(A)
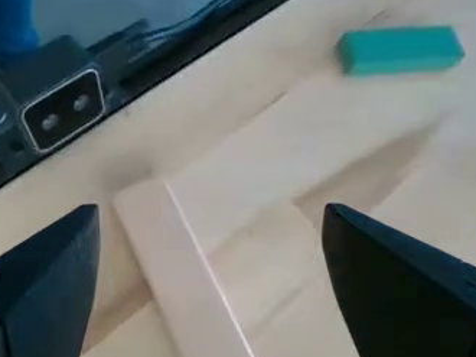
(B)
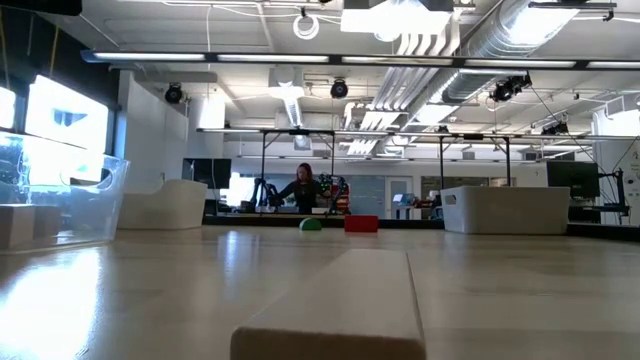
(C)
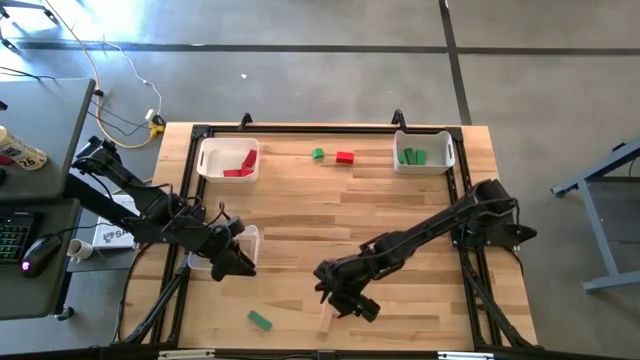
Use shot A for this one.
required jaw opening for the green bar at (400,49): 1.1 inches
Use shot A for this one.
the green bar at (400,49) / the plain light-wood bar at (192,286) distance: 7.6 inches
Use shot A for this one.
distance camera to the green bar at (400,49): 11.3 inches
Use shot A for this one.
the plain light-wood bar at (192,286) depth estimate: 8.8 inches
